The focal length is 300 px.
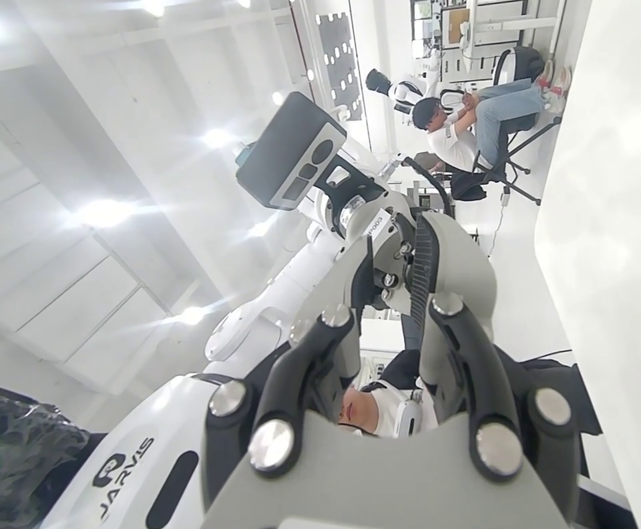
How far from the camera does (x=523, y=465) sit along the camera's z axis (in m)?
0.052

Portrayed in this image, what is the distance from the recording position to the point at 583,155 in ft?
0.969

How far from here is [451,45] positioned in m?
2.347

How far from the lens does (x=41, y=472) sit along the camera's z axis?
530 millimetres

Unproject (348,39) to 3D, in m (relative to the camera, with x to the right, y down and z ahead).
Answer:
(0.500, -3.945, 4.844)

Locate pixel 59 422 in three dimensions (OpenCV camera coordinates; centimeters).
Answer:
(-37.2, 22.8, 57.2)

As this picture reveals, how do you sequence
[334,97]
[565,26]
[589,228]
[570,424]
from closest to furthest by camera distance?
[570,424], [589,228], [565,26], [334,97]

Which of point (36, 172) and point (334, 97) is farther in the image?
point (334, 97)

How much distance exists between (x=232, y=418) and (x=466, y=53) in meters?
2.859

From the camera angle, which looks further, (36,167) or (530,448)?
(36,167)

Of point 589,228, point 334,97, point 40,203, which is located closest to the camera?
point 589,228

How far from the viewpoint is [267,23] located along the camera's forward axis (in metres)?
4.271

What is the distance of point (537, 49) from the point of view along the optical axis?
2.113 m

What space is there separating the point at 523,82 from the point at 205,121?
357.9 cm

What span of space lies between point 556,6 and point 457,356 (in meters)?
3.131

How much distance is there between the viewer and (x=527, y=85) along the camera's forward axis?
1878 millimetres

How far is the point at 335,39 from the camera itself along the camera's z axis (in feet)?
16.149

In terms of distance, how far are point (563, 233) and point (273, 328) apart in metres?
0.528

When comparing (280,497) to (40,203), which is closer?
(280,497)

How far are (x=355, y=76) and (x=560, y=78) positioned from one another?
13.805 feet

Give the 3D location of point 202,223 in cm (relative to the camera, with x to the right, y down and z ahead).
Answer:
(-136.8, -53.7, 403.1)

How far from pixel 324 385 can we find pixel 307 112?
0.165 metres

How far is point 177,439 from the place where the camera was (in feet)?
1.469
